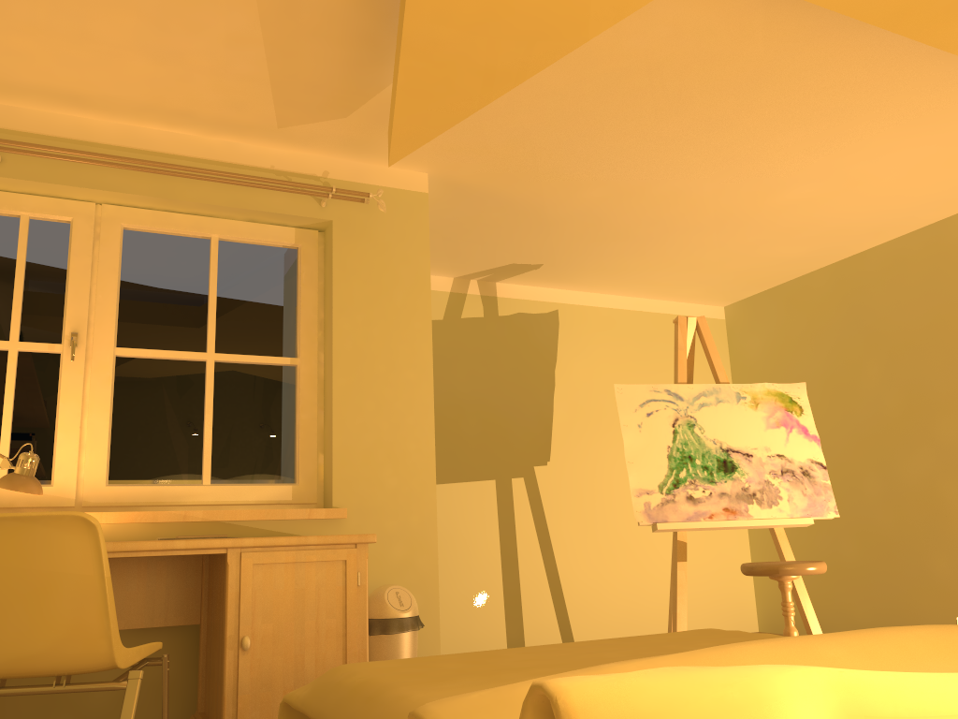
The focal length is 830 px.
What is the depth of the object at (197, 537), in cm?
273.0
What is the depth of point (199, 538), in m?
2.792
